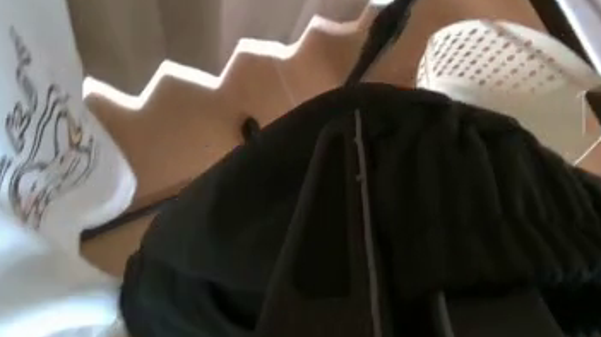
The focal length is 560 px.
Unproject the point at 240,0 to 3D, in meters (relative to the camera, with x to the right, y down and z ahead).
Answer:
(-0.126, -0.365, 1.209)

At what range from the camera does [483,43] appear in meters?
1.284

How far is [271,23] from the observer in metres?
1.343

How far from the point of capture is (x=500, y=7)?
5.326 feet

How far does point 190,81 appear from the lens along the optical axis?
1381mm

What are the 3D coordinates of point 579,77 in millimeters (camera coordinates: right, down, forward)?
(633, -207, 1219)

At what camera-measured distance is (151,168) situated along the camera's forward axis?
4.275 feet

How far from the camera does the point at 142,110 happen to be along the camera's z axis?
133.8 centimetres

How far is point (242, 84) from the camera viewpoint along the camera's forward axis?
140.3 centimetres

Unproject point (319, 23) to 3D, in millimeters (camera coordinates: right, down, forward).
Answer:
(53, -386, 1461)

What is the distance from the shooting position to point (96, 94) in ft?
4.335

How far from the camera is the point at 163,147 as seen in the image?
1322 millimetres
